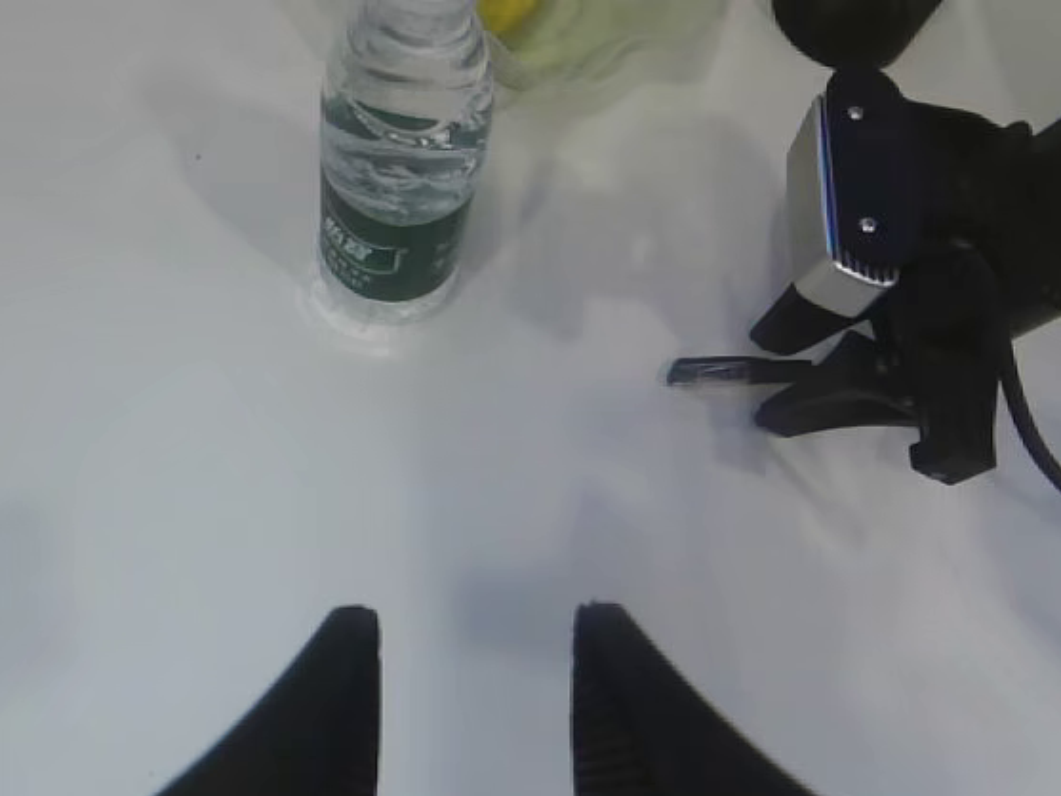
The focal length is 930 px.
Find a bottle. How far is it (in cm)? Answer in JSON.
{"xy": [408, 96], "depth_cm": 28.6}
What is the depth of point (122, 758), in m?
0.325
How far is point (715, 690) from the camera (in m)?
0.367
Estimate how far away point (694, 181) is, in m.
0.462
